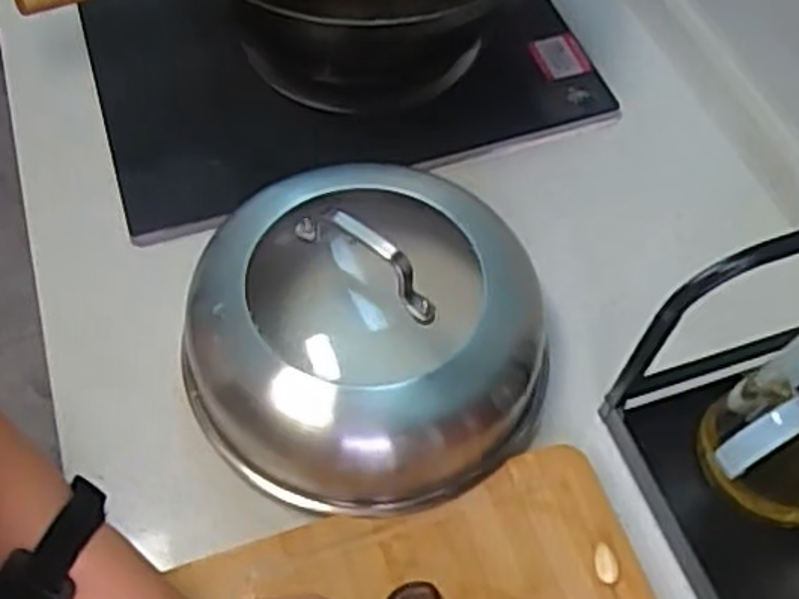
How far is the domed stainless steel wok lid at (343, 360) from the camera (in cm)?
60.8
